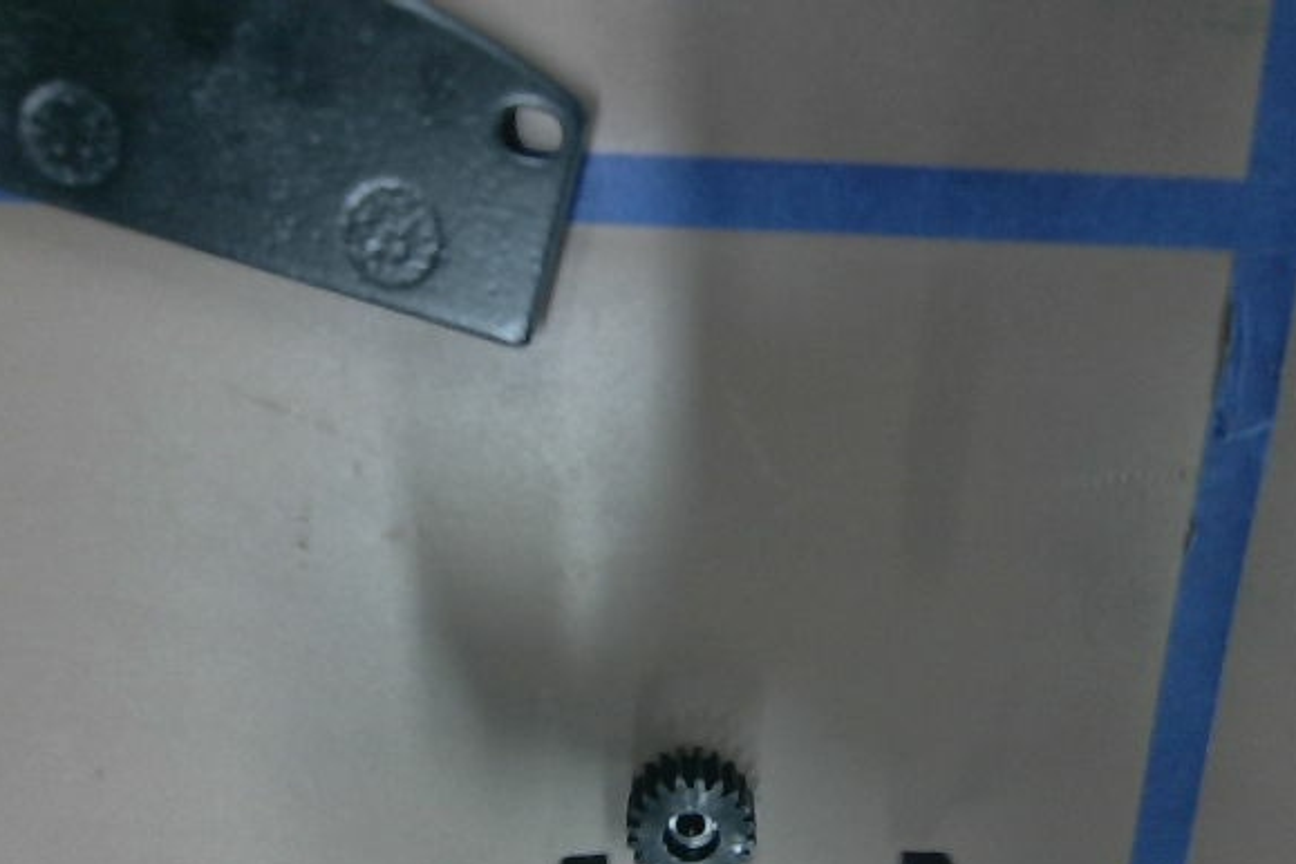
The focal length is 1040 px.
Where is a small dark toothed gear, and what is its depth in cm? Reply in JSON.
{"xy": [690, 804], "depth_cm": 17.1}
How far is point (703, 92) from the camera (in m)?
0.151
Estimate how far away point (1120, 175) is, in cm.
15.4
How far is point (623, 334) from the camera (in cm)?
16.0
